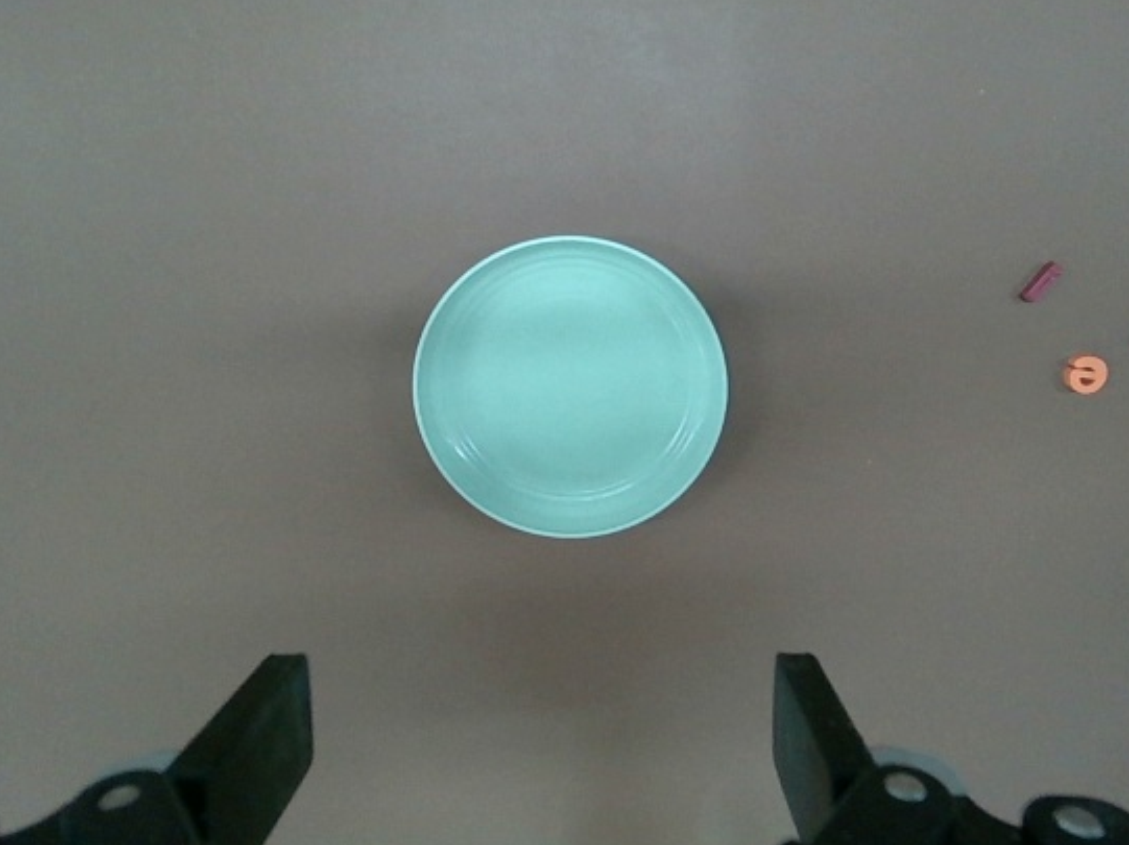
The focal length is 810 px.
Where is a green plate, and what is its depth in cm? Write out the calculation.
Position in the image: (568, 374)
Edge pixels: (431, 455), (708, 317)
Span in pixels = sqrt((708 - 431)**2 + (455 - 317)**2) = 309 px
Physical span ~ 19.5 cm
Depth = focal length * physical span / span in pixels = 810 * 19.5 / 309 = 51.1 cm
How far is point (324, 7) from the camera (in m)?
0.474
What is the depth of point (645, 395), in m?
0.530
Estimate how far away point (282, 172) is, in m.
0.497
